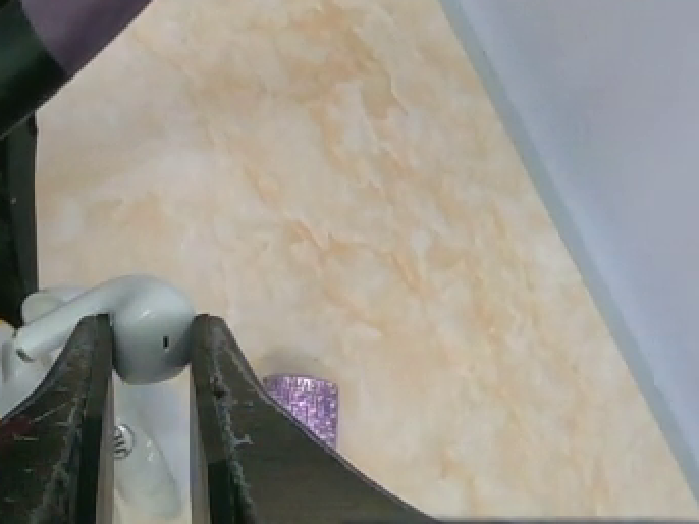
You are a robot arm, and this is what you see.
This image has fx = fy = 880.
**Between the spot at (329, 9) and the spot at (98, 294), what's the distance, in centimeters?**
About 40.5 centimeters, straight-line.

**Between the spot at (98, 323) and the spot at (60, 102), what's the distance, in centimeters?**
About 30.8 centimeters, straight-line.

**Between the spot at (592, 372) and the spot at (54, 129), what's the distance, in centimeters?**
About 35.7 centimeters, straight-line.

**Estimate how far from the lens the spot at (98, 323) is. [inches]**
That's 5.2 inches.

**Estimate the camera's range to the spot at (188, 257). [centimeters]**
The camera is 43.3 centimeters from the spot at (188, 257).

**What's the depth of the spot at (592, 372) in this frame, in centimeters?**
57.7 centimeters or so.

